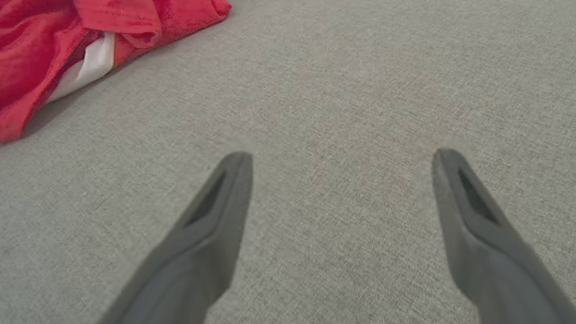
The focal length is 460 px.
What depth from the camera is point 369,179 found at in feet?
0.678

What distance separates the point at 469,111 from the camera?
218 millimetres

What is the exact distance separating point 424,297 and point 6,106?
1.016 ft

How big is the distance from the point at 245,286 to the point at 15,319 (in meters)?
0.121

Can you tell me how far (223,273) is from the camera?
0.297ft

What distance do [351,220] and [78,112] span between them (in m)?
0.239

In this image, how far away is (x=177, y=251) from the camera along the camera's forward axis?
0.273 ft

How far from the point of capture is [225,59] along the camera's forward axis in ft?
1.095

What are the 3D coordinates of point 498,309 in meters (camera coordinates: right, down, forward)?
(0.034, 0.024, 0.070)

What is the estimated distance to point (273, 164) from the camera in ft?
0.775

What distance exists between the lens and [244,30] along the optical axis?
36.3cm

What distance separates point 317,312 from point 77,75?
273 mm

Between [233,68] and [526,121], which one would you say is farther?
[233,68]

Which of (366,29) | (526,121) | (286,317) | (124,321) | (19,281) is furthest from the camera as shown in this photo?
(366,29)

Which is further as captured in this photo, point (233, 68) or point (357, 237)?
point (233, 68)

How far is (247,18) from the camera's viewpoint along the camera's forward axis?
1.243 ft

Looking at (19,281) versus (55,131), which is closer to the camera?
(19,281)

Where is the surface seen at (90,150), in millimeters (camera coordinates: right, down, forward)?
(-123, -8, 304)

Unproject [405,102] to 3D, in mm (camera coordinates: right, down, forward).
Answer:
(63, -32, 237)

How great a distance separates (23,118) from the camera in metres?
0.333

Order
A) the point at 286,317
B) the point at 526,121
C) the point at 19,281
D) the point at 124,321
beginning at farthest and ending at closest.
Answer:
the point at 19,281, the point at 526,121, the point at 286,317, the point at 124,321

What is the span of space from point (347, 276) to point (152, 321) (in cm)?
11.7

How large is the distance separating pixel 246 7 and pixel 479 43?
0.213 m
